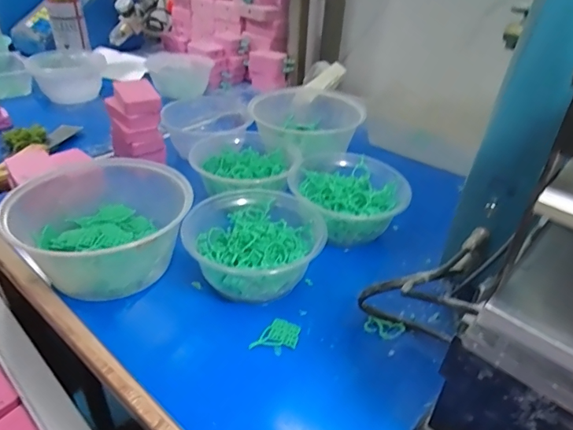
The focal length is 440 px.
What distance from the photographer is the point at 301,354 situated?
1.232 feet

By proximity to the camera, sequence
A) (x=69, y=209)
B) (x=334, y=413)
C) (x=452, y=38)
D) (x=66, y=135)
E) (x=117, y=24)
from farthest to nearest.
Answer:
1. (x=117, y=24)
2. (x=452, y=38)
3. (x=66, y=135)
4. (x=69, y=209)
5. (x=334, y=413)

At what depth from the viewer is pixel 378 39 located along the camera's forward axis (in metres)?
0.852

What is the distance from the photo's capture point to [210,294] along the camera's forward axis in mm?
430

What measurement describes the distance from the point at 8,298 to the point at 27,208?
233 mm

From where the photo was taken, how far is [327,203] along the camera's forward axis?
0.474m

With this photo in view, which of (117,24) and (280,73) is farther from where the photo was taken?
(117,24)

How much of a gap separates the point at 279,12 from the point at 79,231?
64.6 centimetres

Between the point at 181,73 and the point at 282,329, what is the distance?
70.7cm

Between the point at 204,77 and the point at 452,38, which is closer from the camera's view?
the point at 452,38

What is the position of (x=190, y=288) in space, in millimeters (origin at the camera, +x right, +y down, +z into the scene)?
(-95, 72, 434)

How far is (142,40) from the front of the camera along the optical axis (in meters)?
1.094

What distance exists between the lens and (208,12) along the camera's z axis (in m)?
1.018

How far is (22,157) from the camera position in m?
0.544

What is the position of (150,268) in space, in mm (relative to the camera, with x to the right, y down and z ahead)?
(-127, 50, 413)

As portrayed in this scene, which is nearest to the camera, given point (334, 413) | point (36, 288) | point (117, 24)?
point (334, 413)

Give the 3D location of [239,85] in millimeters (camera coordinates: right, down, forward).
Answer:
(-101, -279, 952)

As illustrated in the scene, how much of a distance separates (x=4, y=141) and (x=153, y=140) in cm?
25.4

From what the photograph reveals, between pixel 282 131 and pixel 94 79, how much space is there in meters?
0.424

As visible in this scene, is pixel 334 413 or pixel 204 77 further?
pixel 204 77

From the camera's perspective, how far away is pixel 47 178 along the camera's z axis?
45.4 cm

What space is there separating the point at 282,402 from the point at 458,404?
12.9cm

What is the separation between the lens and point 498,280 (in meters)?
0.223
